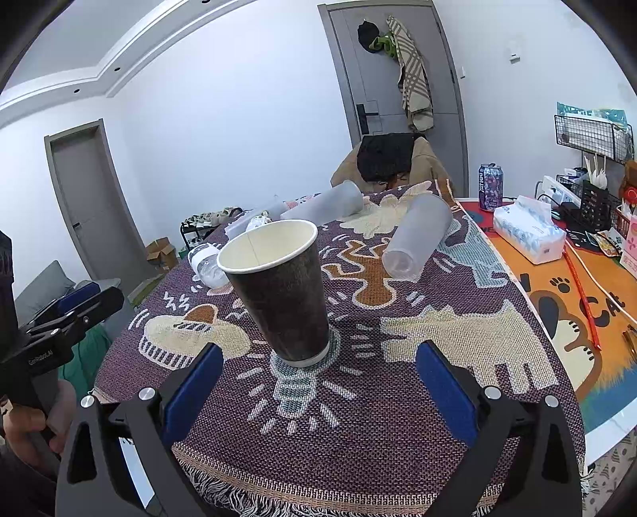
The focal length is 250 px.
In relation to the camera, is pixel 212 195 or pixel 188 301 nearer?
pixel 188 301

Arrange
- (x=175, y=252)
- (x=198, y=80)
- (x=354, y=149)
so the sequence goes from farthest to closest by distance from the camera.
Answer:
1. (x=175, y=252)
2. (x=198, y=80)
3. (x=354, y=149)

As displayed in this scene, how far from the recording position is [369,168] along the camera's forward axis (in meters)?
1.063

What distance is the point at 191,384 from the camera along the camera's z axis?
7.5cm

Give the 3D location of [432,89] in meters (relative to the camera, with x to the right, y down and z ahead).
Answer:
(0.832, -1.341, 1.265)

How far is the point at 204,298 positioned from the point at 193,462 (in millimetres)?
300

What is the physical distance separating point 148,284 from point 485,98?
365.6 cm

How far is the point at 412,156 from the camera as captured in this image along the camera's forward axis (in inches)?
35.26

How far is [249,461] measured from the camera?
163 mm

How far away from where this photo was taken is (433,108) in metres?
1.351

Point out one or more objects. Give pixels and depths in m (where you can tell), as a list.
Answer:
- cup (281,290): 0.184 m
- table (438,418)

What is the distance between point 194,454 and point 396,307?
28.8 cm

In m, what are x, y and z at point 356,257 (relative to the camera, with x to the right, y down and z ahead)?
(0.065, -0.026, 0.417)

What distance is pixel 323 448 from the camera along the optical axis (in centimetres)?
16.9

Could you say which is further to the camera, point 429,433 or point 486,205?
point 486,205

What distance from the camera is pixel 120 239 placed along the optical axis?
2079 millimetres

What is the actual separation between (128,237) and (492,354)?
10.337 ft

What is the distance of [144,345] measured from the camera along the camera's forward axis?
319 millimetres
